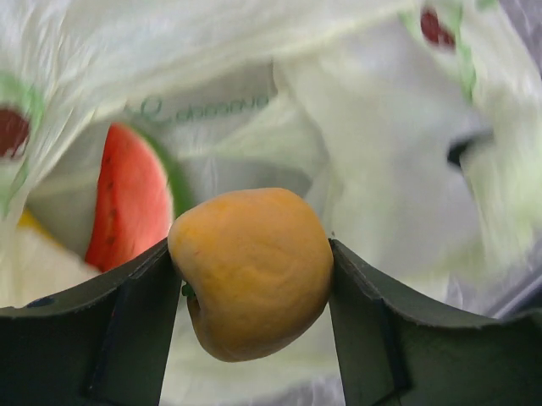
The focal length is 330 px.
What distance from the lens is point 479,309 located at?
0.328 m

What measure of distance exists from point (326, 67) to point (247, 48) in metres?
0.066

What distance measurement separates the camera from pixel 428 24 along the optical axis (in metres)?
0.296

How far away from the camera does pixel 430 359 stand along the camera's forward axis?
0.176 feet

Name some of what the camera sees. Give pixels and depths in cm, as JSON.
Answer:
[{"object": "bag", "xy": [381, 127], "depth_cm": 28.9}, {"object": "red watermelon slice", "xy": [131, 207], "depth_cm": 21.5}, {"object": "small orange fruit", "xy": [250, 271], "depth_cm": 11.1}]

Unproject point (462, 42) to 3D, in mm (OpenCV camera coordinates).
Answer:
(180, -152, 306)

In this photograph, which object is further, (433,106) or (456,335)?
(433,106)

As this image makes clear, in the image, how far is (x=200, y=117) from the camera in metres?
0.248

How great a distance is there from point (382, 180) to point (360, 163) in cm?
2.6

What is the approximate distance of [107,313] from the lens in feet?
0.251

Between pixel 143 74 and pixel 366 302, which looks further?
pixel 143 74

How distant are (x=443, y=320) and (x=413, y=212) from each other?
0.261 m

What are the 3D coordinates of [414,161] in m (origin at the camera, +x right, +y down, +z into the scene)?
(0.131, -0.040, 0.300)

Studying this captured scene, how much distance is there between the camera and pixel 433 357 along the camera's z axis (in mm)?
52

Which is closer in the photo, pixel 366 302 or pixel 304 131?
pixel 366 302

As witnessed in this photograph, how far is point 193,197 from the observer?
0.250 meters

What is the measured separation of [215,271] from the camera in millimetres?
109

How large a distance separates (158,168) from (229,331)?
0.133 meters
